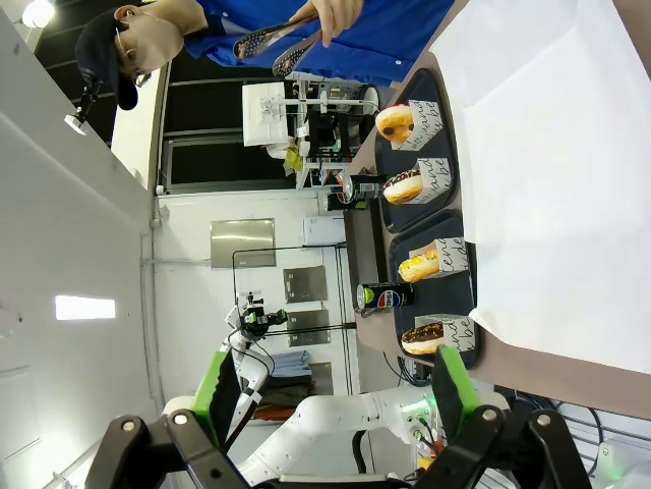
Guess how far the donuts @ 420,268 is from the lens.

Approximately 0.6 m

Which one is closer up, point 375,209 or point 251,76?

Point 375,209

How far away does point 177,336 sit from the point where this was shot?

Approximately 3.6 m

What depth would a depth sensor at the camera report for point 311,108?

Approximately 2.7 m

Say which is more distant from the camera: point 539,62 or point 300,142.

Point 300,142

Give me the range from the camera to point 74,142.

Approximately 2.2 m

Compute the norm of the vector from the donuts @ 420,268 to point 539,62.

Approximately 0.3 m

